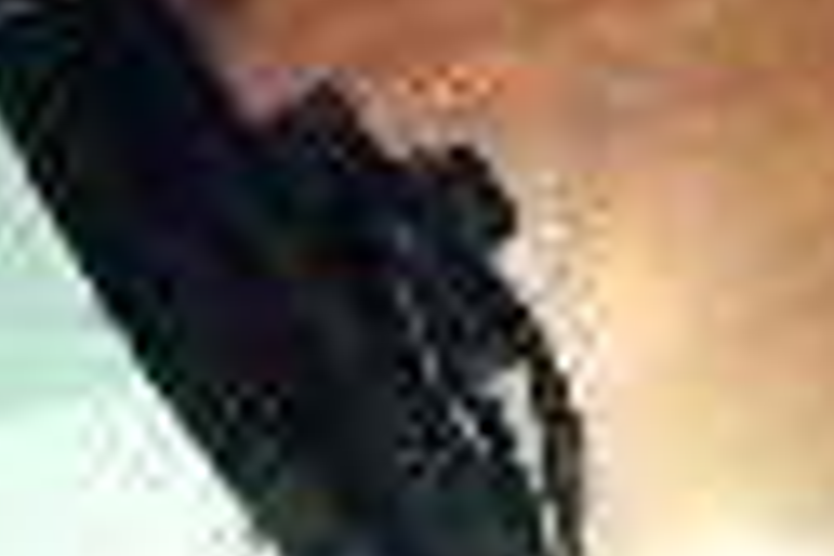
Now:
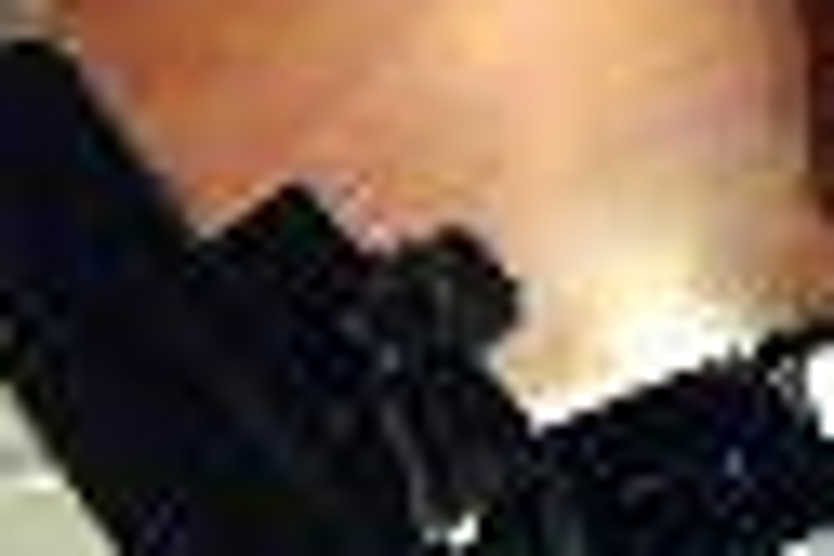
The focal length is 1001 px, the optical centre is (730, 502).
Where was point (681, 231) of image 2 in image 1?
out of view
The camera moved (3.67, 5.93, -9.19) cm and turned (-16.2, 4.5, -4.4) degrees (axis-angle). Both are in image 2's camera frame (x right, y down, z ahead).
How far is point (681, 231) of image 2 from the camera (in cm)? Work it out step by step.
Match in image 1: out of view, so can't triangulate
Depth ≈ 21.9 cm
